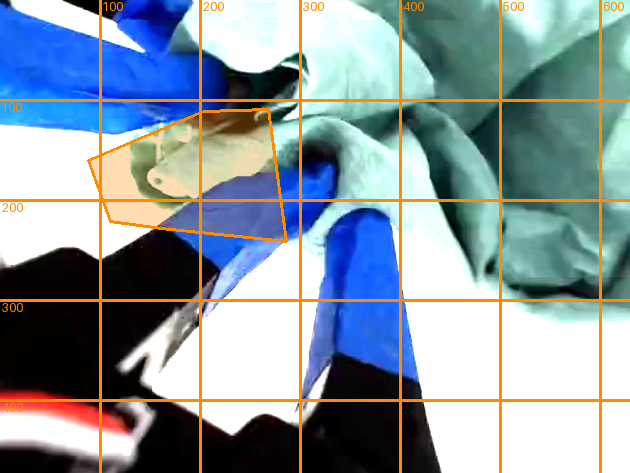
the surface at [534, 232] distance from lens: 0.204 m.
